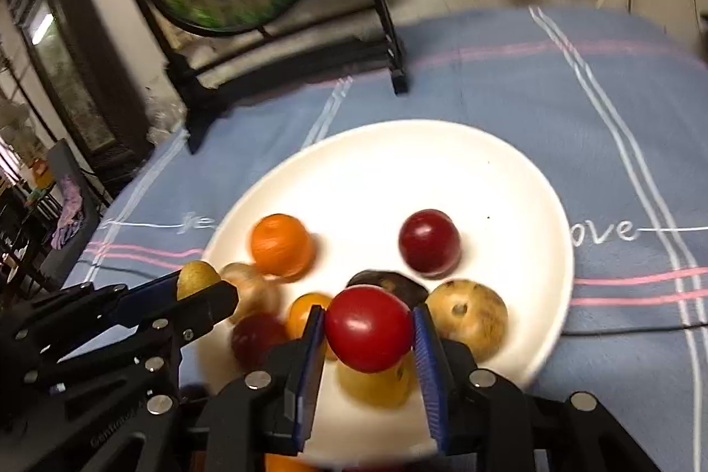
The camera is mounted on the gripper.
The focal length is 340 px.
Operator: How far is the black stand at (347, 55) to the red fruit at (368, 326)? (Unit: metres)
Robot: About 0.419 m.
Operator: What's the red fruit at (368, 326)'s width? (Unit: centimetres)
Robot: About 3.0 cm.
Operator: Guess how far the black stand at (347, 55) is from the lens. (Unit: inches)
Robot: About 16.7 in.
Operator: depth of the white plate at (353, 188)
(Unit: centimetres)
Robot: About 28.0 cm.
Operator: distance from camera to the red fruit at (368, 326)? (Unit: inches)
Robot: About 4.2 in.
